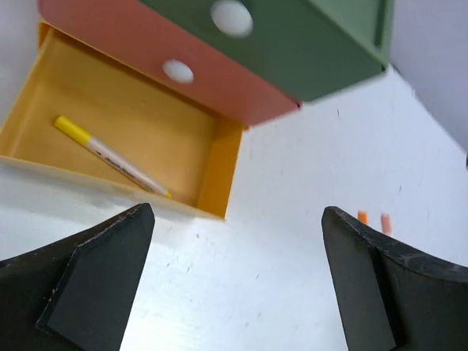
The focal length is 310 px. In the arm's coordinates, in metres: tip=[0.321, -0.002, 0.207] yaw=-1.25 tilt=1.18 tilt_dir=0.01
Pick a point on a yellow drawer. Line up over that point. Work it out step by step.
Yellow drawer: pixel (180, 142)
Going straight down, the gripper lands at: (124, 224)
Offset right in the image ≈ 0.049 m
Offset up in the image ≈ 0.090 m
Image right, in the arm's axes = (cos(yaw), sin(yaw)) = (cos(-1.25), sin(-1.25)) = (0.315, -0.949)
Image up, in the arm's axes = (-sin(yaw), cos(yaw)) = (0.949, 0.315)
Move = offset right × image right + offset up × image up = 0.049 × (0.315, -0.949) + 0.090 × (0.949, 0.315) = (0.101, -0.018) m
Goal = tip + move = (0.321, -0.002) + (0.101, -0.018) = (0.422, -0.020) m
Distance to move = √(0.101² + (-0.018)²) = 0.103 m
Lined up before moving (within 0.02 m)? 0.103 ≥ 0.02, so no
